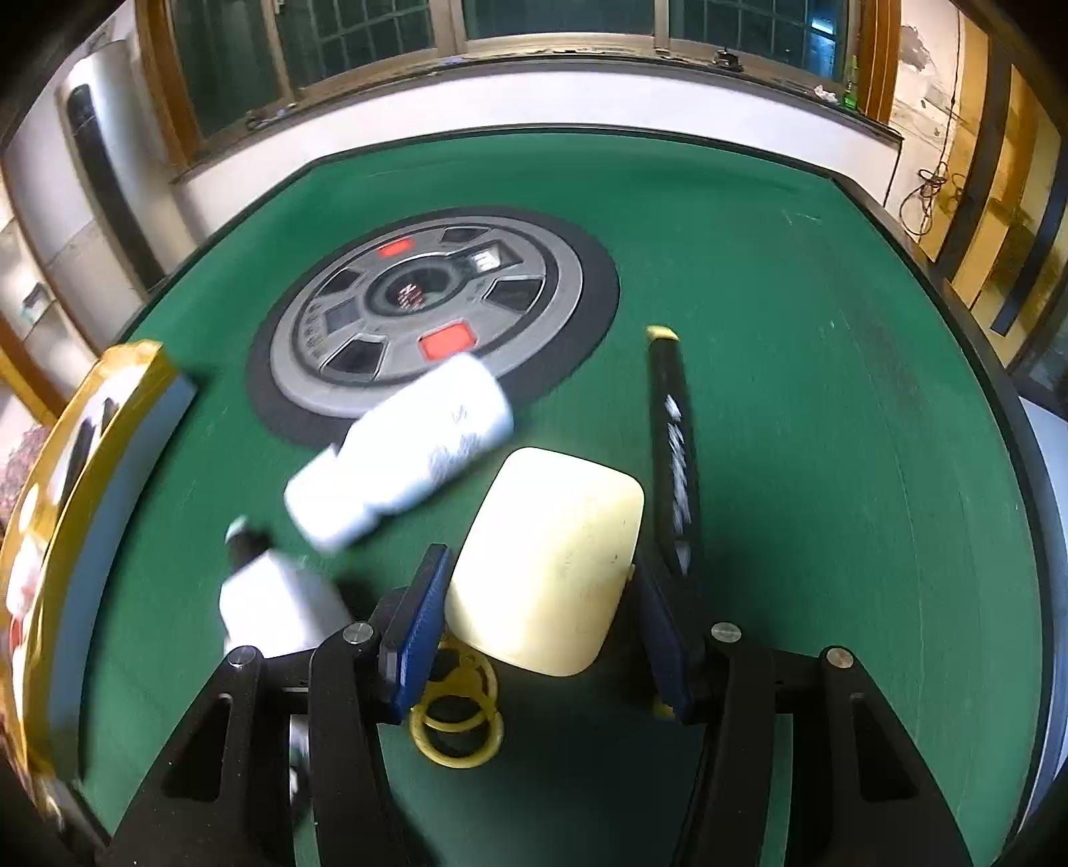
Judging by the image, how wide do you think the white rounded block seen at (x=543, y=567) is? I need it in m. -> About 0.045 meters.
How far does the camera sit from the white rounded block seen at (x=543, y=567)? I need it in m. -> Roughly 0.106 meters.
